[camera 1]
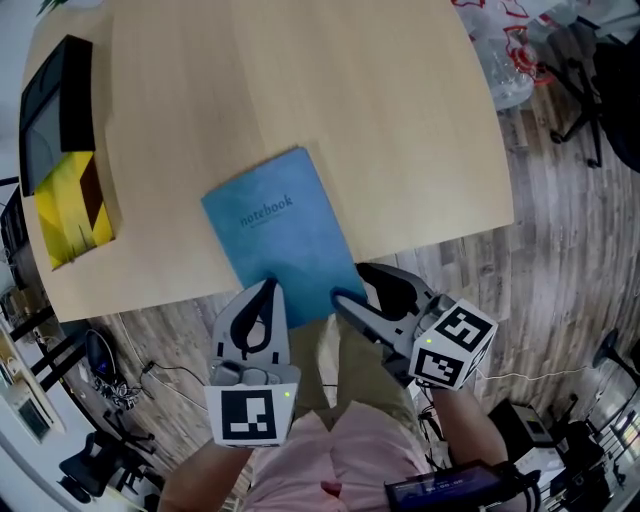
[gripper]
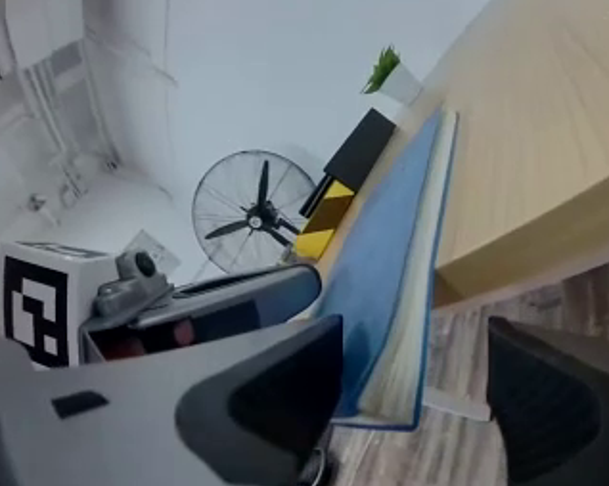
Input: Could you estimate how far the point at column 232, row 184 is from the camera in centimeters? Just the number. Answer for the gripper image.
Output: 166
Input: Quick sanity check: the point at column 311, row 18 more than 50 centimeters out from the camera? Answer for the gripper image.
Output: yep
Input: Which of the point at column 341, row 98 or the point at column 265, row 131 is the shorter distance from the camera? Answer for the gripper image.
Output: point at column 341, row 98
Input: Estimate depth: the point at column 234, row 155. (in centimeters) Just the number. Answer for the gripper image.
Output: 159
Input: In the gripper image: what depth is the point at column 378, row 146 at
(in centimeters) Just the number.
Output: 60
